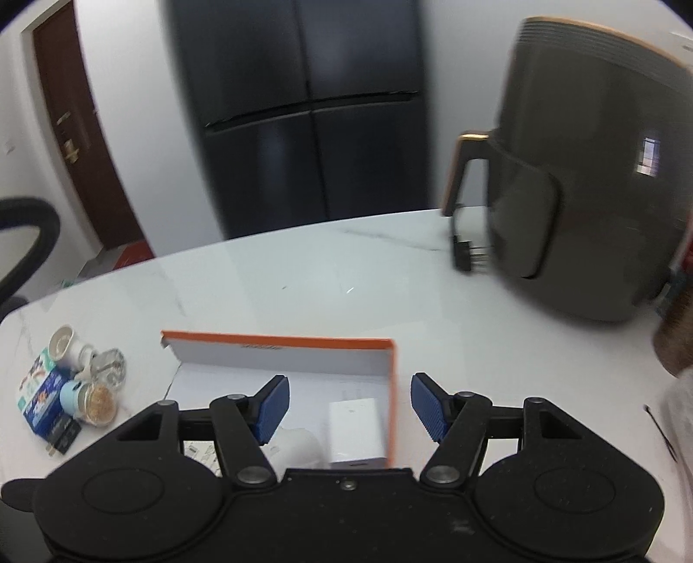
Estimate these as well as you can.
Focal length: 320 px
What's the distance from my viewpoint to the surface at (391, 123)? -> About 41.1 inches.
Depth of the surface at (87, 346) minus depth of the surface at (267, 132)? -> About -27.7 inches.
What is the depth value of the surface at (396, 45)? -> About 33.4 inches.
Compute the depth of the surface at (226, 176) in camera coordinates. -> About 43.1 inches.
